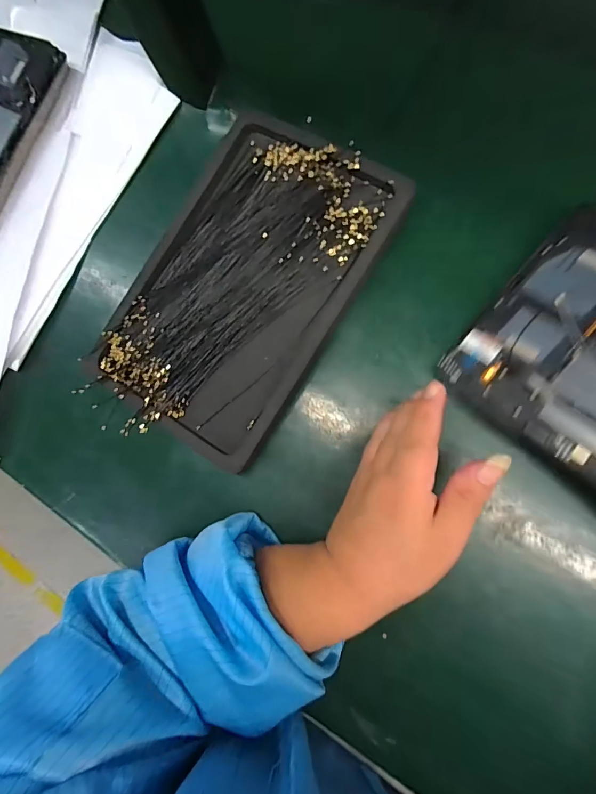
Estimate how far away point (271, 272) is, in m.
0.290
